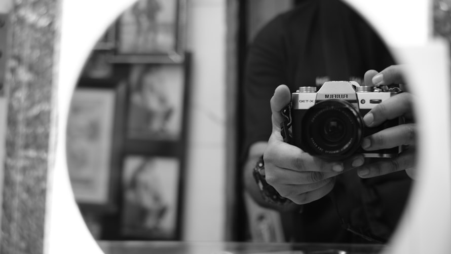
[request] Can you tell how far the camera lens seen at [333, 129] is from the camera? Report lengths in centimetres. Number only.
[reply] 66.1
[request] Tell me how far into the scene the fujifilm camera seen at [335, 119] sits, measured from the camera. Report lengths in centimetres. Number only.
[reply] 66.6
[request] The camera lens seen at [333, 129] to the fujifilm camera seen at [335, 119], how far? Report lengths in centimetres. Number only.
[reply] 1.1
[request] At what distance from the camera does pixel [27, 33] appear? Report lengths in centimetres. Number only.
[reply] 69.1
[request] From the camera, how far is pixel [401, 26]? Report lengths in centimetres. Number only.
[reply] 63.9
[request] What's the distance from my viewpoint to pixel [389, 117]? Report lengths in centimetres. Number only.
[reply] 65.5
